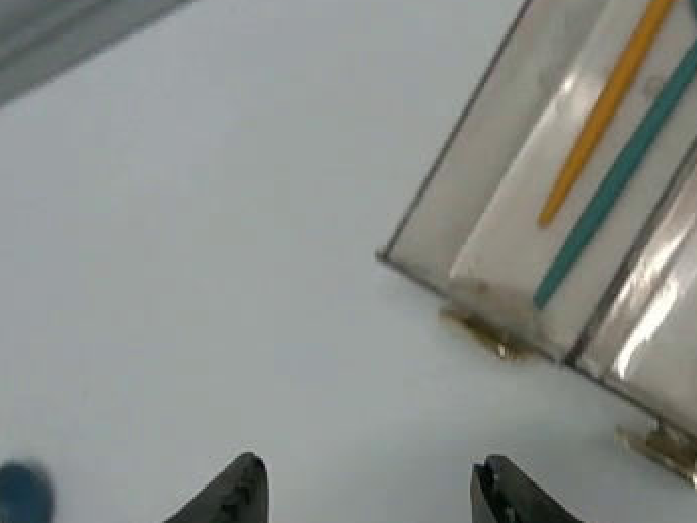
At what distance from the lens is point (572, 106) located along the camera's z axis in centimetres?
33.1

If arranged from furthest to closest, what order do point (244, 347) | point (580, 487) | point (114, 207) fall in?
point (114, 207) → point (244, 347) → point (580, 487)

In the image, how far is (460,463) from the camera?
323 millimetres

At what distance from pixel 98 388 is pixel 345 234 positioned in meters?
0.16

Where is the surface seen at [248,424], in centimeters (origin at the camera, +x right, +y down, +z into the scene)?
(-4.7, 7.7, 37.2)

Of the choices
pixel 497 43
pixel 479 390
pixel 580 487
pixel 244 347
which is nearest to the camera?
pixel 580 487

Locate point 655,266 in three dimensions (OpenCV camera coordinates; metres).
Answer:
(0.118, 0.002, 0.303)

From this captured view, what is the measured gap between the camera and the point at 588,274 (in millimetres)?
314

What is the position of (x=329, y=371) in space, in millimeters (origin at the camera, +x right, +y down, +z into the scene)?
(-9, 50, 358)

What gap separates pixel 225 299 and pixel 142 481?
101mm

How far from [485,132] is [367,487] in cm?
16.1

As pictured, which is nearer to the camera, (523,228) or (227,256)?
(523,228)

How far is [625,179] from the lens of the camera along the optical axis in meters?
0.31

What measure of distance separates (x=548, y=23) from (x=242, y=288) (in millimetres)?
182

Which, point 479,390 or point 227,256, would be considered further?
point 227,256

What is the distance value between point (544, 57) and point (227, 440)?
0.732 ft

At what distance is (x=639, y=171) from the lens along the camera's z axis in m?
0.31

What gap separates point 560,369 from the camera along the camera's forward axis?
0.31 metres

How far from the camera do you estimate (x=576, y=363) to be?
30.8 centimetres

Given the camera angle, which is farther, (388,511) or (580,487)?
(388,511)

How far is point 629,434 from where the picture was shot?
27.1 centimetres

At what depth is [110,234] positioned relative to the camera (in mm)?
434
